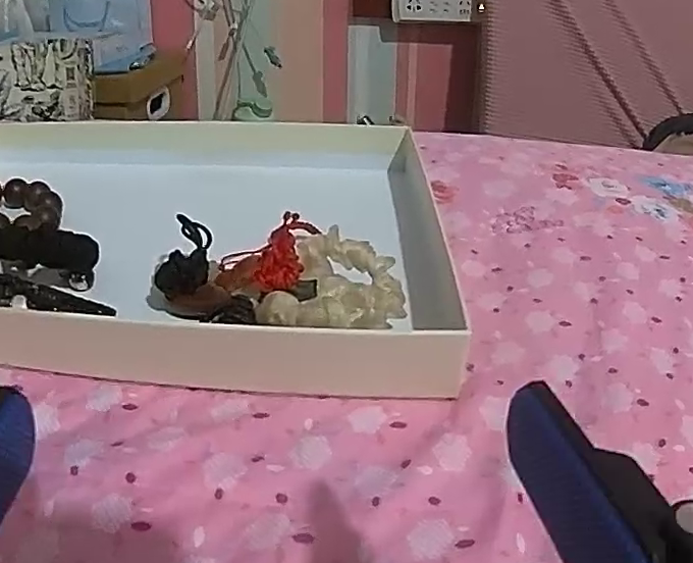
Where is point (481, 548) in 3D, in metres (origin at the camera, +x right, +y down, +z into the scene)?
(0.045, 0.086, 0.187)

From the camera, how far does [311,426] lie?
23.4 centimetres

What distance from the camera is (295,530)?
191 mm

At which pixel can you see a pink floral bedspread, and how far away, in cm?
(266, 561), 18.0 cm

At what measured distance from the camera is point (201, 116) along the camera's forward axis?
117.5 centimetres

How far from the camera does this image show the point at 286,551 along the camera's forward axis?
0.604 feet

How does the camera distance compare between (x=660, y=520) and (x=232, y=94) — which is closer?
(x=660, y=520)

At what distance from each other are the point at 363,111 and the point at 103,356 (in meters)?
1.000

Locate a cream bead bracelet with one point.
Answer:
(358, 291)

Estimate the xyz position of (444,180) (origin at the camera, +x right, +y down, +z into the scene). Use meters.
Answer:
(0.070, -0.070, 0.435)

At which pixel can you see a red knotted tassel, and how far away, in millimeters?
(281,260), 279 millimeters

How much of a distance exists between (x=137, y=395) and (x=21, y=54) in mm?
686

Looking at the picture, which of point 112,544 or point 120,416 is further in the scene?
point 120,416

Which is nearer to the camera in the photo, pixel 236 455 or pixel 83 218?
pixel 236 455

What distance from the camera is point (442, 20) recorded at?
3.388 ft

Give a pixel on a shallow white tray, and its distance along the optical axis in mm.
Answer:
[164,352], 237 mm

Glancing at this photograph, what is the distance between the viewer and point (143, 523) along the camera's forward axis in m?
0.187

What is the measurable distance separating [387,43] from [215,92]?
1.127 ft

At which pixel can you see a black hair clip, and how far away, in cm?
[42,296], 25.3 cm

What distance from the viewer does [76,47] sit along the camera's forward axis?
30.20 inches

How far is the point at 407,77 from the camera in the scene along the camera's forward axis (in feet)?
3.701

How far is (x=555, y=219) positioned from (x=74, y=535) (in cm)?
31.5
